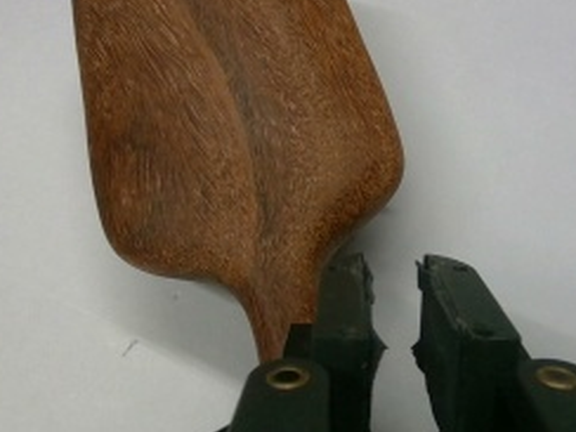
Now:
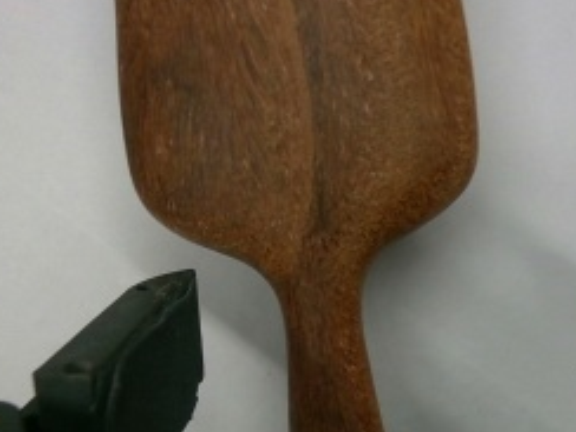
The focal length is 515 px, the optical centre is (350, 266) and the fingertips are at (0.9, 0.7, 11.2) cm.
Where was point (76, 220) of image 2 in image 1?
[67, 300]
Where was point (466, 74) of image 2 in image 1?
[377, 94]
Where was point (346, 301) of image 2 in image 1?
[303, 293]
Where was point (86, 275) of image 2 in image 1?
[76, 346]
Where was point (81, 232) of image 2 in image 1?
[71, 310]
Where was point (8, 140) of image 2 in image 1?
[4, 246]
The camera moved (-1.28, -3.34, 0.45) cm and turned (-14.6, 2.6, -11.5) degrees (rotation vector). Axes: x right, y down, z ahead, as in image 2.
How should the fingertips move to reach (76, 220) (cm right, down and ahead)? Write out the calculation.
In image 1: (67, 300)
Lens distortion: small
Corrected for the turn = (67, 300) rotated by (14.6, -2.6, 11.5) degrees = (39, 104)
Shift in y = 104 - 220 = -116 px
Pixels from centre = 104 - 266 = -162 px
Depth = (focal length × move down - pixels from centre × move ahead) / shift = (515 × (-3.34) - (-162) × 0.45) / (-116) = (-1720.1 - (-72.9)) / (-116) = -1647.2 / (-116) = 14.2 cm
Right of the camera = (x - centre x) × depth / focal length = (76 - 350) × 14.2 / 515 = -7.6 cm
Down from the camera = (y - centre y) × depth / focal length = (220 - 266) × 14.2 / 515 = -1.3 cm
From the fingertips = (right, down, depth) - fingertips = (-7.6, -1.3, 14.2) - (0.9, 0.7, 11.2) = (-8.5, -2.0, 3.0) cm
Between the fingers? no
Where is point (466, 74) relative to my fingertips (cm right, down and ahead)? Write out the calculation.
In image 1: (377, 94)
Lens distortion: small
Corrected for the turn = (377, 94) rotated by (14.6, -2.6, 11.5) degrees = (408, -59)
Shift in y = -59 - 74 = -133 px
Pixels from centre = -59 - 266 = -325 px
Depth = (focal length × move down - pixels from centre × move ahead) / shift = (515 × (-3.34) - (-325) × 0.45) / (-133) = (-1720.1 - (-146.25)) / (-133) = -1573.85 / (-133) = 11.8 cm
Right of the camera = (x - centre x) × depth / focal length = (466 - 350) × 11.8 / 515 = 2.7 cm
Down from the camera = (y - centre y) × depth / focal length = (74 - 266) × 11.8 / 515 = -4.4 cm
From the fingertips = (right, down, depth) - fingertips = (2.7, -4.4, 11.8) - (0.9, 0.7, 11.2) = (1.8, -5.1, 0.6) cm
Between the fingers? no
